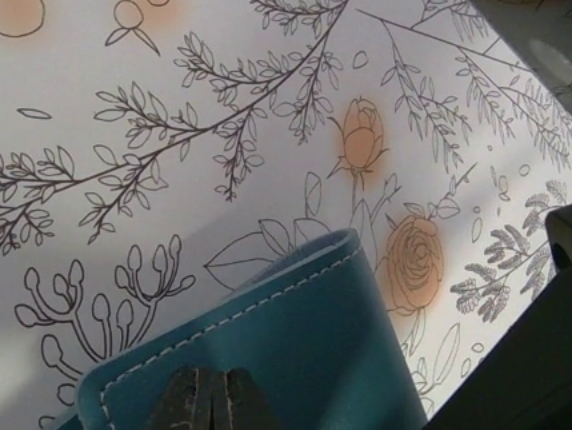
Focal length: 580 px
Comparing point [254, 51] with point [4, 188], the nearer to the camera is point [4, 188].
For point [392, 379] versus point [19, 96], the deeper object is point [392, 379].
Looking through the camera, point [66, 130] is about 97 mm away.
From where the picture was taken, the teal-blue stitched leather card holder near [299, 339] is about 114 mm away.
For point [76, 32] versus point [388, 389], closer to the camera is point [76, 32].
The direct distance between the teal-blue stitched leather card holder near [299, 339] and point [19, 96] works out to 68 mm.
